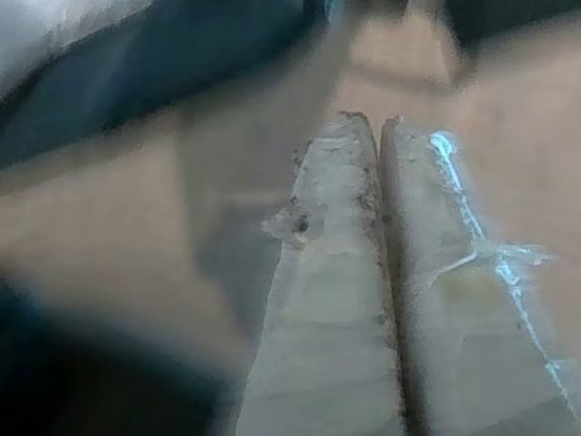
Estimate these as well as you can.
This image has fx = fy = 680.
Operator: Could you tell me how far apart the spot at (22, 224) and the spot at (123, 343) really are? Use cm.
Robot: 13.9 centimeters.
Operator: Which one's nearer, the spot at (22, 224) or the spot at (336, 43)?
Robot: The spot at (336, 43).
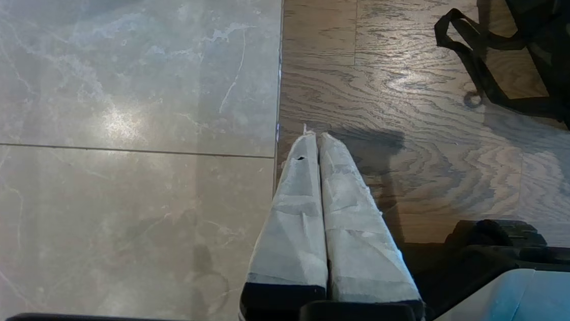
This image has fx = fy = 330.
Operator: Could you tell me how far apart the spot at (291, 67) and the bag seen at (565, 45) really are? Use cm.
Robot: 40.1 centimeters.
